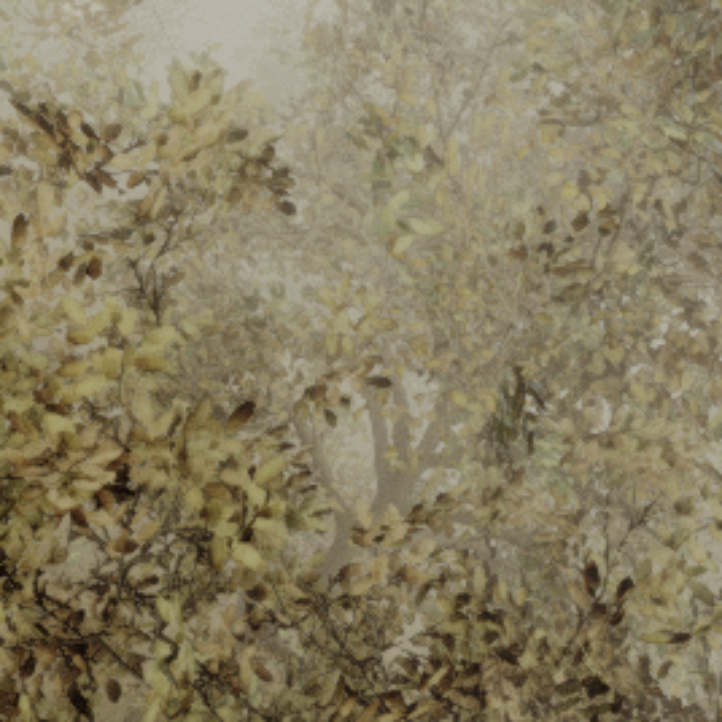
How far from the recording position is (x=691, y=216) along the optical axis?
7.67 metres

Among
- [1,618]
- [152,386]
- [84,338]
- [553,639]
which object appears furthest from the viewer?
[553,639]

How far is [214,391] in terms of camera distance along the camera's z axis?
6.78m

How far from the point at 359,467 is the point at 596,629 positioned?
8.35m

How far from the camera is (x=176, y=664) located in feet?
10.0

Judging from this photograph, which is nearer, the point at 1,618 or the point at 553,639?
the point at 1,618

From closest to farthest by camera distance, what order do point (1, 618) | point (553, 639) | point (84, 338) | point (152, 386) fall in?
1. point (84, 338)
2. point (1, 618)
3. point (152, 386)
4. point (553, 639)

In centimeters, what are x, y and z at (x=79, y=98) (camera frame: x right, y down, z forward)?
(-208, -199, 646)

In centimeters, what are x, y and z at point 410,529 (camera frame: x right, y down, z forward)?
(26, 78, 419)

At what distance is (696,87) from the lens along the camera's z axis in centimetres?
370

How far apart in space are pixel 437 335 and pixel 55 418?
5373 millimetres

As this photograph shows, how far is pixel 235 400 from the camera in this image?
271 inches

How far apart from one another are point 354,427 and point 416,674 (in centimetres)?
740

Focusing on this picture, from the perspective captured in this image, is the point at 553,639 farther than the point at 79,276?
Yes

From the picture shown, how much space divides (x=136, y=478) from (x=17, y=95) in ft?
10.9

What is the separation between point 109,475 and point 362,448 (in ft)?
74.2

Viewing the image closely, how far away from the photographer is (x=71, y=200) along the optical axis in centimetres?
2126

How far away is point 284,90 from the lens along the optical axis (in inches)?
809

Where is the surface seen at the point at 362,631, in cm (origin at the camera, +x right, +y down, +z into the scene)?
(3, 153, 511)

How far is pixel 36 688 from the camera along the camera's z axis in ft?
13.1

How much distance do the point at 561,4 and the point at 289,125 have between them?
271cm

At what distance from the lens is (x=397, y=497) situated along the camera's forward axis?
8.91 meters
